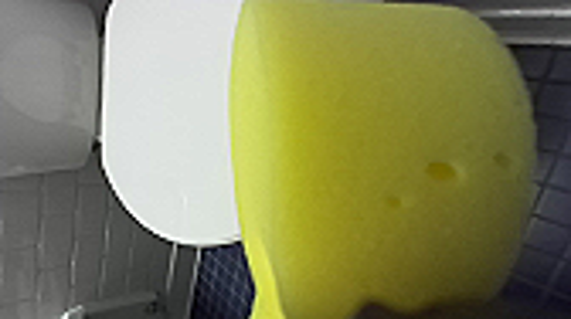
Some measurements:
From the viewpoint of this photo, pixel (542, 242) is 18.5 inches away.
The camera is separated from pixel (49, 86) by 20.4 inches.
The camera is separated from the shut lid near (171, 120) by 15.9 inches.
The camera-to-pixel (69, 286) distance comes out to 33.2 inches.
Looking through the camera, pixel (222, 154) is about 13.4 inches away.
